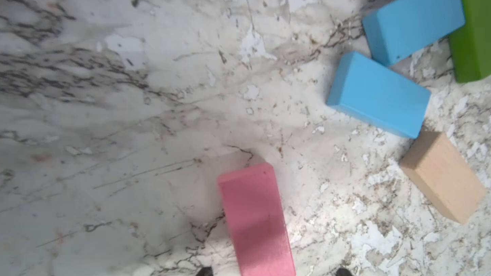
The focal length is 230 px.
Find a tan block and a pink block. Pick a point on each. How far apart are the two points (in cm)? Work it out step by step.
Tan block: at (434, 165), depth ≈ 14.6 cm
Pink block: at (276, 260), depth ≈ 11.6 cm
Offset in the image plane ≈ 11.1 cm
Depth offset = 14.6 - 11.6 = 3.0 cm
Total distance = sqrt(offset in the image plane^2 + depth offset^2) = sqrt(11.1^2 + 3.0^2) = 11.5 cm
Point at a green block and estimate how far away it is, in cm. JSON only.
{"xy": [479, 41], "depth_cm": 14.2}
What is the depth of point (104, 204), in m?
0.111
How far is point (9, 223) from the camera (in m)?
0.102
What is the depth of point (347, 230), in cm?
15.1
